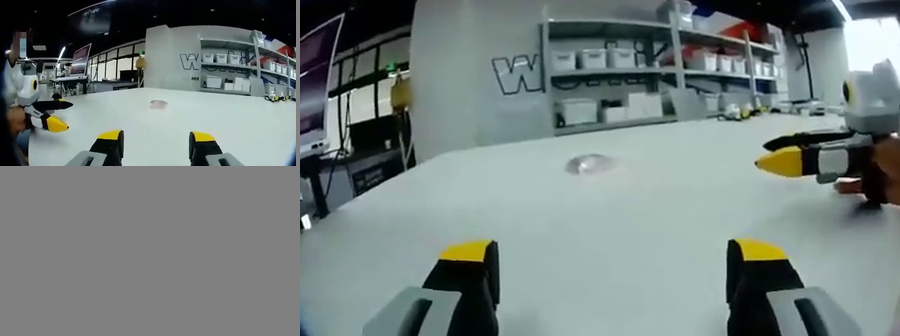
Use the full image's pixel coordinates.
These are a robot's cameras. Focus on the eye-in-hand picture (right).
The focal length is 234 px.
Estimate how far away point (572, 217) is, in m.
0.248
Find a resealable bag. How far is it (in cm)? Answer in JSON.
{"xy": [590, 164], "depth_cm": 44.7}
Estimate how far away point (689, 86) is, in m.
3.318
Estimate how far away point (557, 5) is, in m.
2.626
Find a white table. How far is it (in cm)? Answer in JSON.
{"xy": [619, 219], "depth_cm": 23.5}
